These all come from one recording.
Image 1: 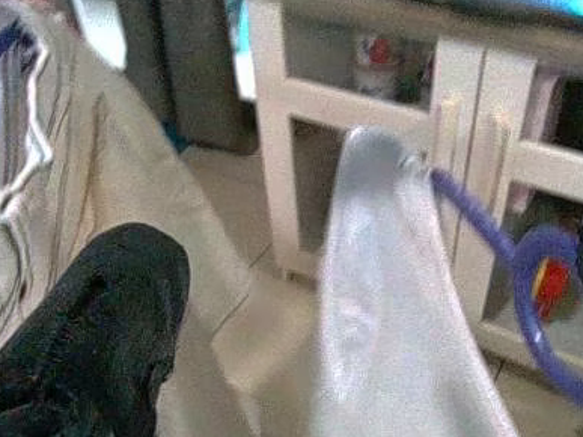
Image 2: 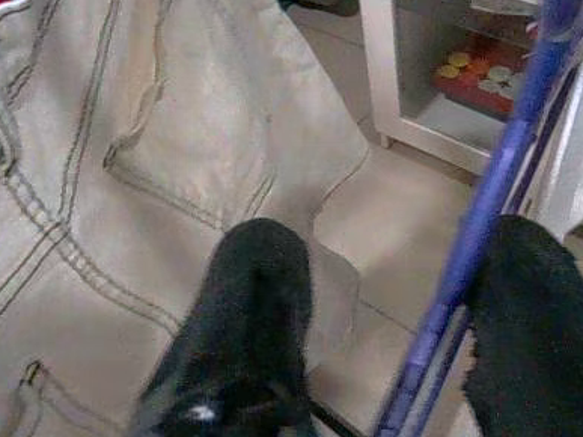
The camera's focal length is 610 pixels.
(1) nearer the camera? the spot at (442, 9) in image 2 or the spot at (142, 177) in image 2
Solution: The spot at (142, 177) in image 2
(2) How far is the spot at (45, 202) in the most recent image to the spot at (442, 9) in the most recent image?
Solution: 0.801 m
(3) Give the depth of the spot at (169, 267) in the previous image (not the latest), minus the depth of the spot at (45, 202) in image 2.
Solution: -0.133 m
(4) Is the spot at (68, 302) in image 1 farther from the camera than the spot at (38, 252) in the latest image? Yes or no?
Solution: No
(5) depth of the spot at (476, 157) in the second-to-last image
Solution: 0.777 m
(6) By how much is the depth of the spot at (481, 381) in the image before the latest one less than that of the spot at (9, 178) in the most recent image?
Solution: 0.034 m
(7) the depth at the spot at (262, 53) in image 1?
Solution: 0.886 m
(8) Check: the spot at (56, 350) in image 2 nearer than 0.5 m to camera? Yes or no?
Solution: Yes
